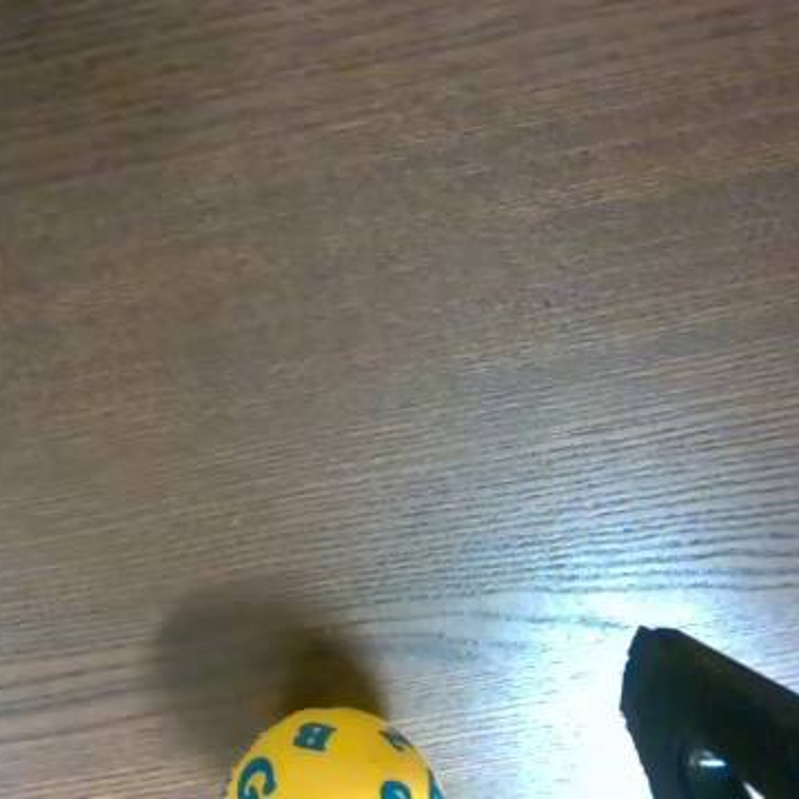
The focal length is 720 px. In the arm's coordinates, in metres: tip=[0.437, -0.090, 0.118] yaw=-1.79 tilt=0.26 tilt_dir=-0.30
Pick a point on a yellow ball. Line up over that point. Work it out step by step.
Yellow ball: at (331, 755)
Going straight down, the gripper lands at: (290, 441)
Offset right in the picture ≈ 0.011 m
Offset up in the picture ≈ -0.076 m
Picture right, in the arm's axes = (cos(yaw), sin(yaw)) = (cos(-1.79), sin(-1.79)) = (-0.217, -0.976)
Picture up, in the arm's axes = (-sin(yaw), cos(yaw)) = (0.976, -0.217)
Move = offset right × picture right + offset up × picture up = 0.011 × (-0.217, -0.976) + (-0.076) × (0.976, -0.217) = (-0.077, 0.006) m
New position = tip + move = (0.437, -0.090) + (-0.077, 0.006) = (0.360, -0.084) m
Length of the move = √((-0.077)² + 0.006²) = 0.077 m
Lined up already (within 0.02 m)? 0.077 ≥ 0.02, so no
